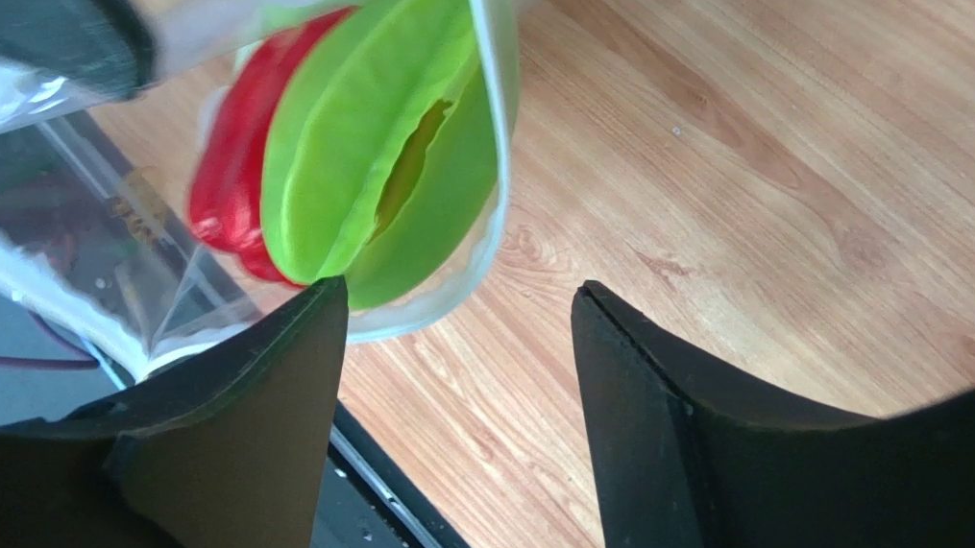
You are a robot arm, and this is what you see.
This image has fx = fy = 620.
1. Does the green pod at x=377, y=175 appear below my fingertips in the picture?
No
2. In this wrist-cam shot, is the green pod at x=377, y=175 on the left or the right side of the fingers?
Left
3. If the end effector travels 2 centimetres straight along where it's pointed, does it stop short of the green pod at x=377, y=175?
Yes
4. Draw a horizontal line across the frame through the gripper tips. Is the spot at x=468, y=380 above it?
No
